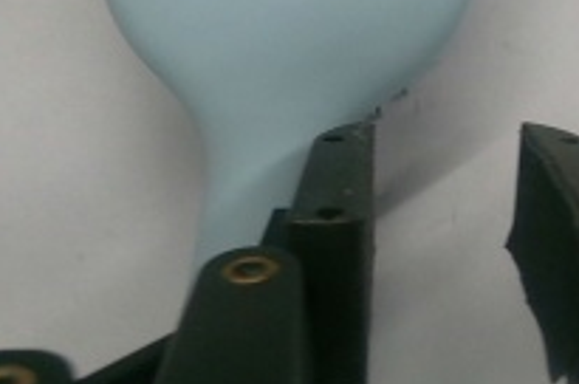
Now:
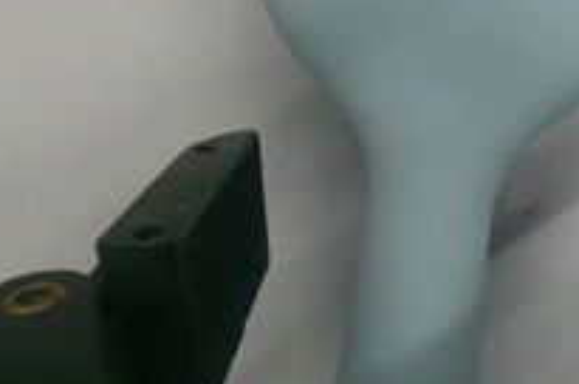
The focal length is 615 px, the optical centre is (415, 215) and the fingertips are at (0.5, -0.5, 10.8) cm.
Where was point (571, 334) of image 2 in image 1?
[424, 310]
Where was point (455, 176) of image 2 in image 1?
[283, 156]
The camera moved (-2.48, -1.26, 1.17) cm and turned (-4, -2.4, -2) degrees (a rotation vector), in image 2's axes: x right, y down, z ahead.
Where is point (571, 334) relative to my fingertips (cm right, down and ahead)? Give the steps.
Match in image 1: (424, 310)
Lens distortion: small
With the camera's turn undone = (424, 310) rotated by (4, 2.4, 2) degrees = (447, 267)
Disparity in x = 447 - 571 = -124 px
Pixels from centre = 447 - 415 = 32 px
Depth = (focal length * move right - pixels from centre * move ahead) / disparity = (615 * (-2.48) - 32 * 1.17) / (-124) = (-1525.2 - 37.44) / (-124) = -1562.64 / (-124) = 12.6 cm
Right of the camera = (x - centre x) * depth / focal length = (571 - 415) * 12.6 / 615 = 3.2 cm
Down from the camera = (y - centre y) * depth / focal length = (334 - 215) * 12.6 / 615 = 2.4 cm
From the fingertips = (right, down, depth) - fingertips = (3.2, 2.4, 12.6) - (0.5, -0.5, 10.8) = (2.7, 2.9, 1.8) cm
Would closing now pinch that exact spot? no
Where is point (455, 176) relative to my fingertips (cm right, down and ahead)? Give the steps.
Match in image 1: (283, 156)
Lens distortion: small
With the camera's turn undone = (283, 156) rotated by (4, 2.4, 2) degrees = (312, 109)
Disparity in x = 312 - 455 = -143 px
Pixels from centre = 312 - 415 = -103 px
Depth = (focal length * move right - pixels from centre * move ahead) / disparity = (615 * (-2.48) - (-103) * 1.17) / (-143) = (-1525.2 - (-120.51)) / (-143) = -1404.69 / (-143) = 9.8 cm
Right of the camera = (x - centre x) * depth / focal length = (455 - 415) * 9.8 / 615 = 0.6 cm
Down from the camera = (y - centre y) * depth / focal length = (176 - 215) * 9.8 / 615 = -0.6 cm
From the fingertips = (right, down, depth) - fingertips = (0.6, -0.6, 9.8) - (0.5, -0.5, 10.8) = (0.1, -0.1, -1.0) cm
Would closing now pinch that exact spot? yes
